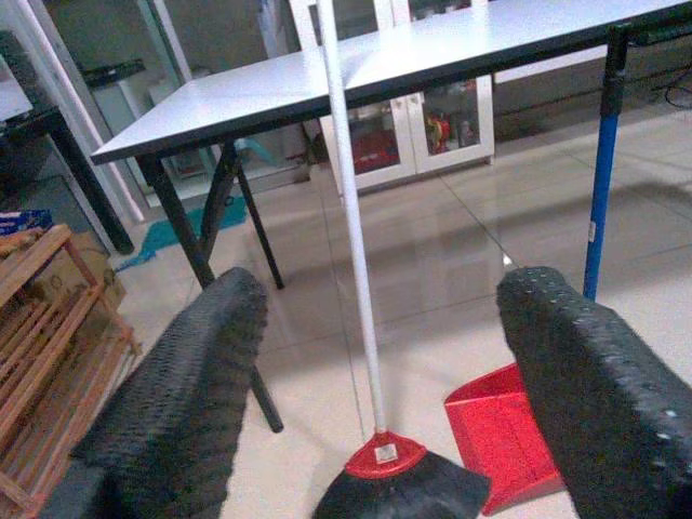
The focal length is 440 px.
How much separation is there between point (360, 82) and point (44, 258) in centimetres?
92.4

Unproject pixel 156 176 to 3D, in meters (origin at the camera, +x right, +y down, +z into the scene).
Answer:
(-0.308, -0.130, 0.678)

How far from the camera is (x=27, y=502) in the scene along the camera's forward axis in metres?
0.835

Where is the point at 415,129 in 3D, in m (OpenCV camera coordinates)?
(0.260, -0.532, 1.767)

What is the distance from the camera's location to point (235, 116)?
627 mm

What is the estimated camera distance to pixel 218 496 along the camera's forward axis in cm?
7.4

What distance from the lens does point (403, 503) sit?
2.475ft

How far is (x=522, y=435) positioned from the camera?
851 mm

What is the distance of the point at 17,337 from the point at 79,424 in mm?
291

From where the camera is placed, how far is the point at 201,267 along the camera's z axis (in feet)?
2.594

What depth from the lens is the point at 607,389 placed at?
0.063 meters

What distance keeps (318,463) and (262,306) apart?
91.1 centimetres

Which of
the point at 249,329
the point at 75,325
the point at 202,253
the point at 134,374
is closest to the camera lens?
the point at 134,374

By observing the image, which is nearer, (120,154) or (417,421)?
(120,154)

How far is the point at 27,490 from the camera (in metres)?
0.967

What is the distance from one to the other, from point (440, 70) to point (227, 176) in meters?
0.482

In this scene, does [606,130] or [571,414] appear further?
[606,130]

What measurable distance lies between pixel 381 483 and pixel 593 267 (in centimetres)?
52.5

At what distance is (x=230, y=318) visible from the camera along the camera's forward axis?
80mm

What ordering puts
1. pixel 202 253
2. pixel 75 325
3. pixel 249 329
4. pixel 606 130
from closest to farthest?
pixel 249 329, pixel 606 130, pixel 202 253, pixel 75 325

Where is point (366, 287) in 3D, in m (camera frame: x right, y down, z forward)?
(0.022, 0.043, 0.680)

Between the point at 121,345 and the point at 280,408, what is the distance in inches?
21.68
